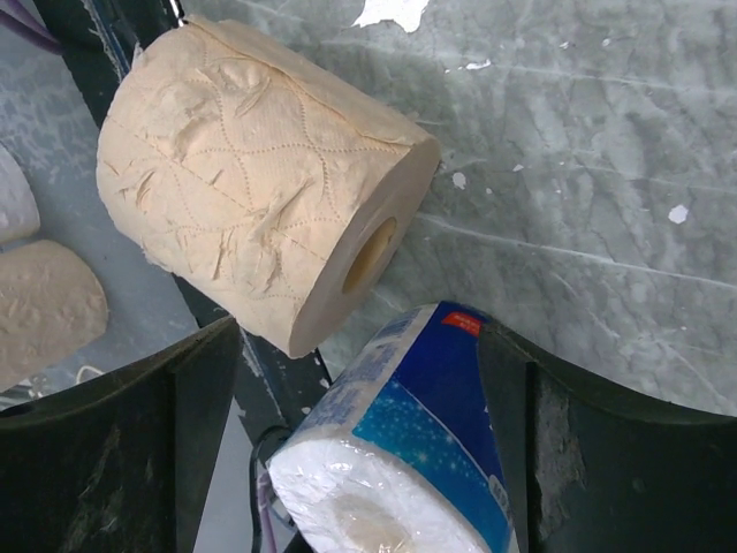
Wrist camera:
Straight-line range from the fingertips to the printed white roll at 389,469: six centimetres.
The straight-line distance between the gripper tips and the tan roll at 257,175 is six centimetres.
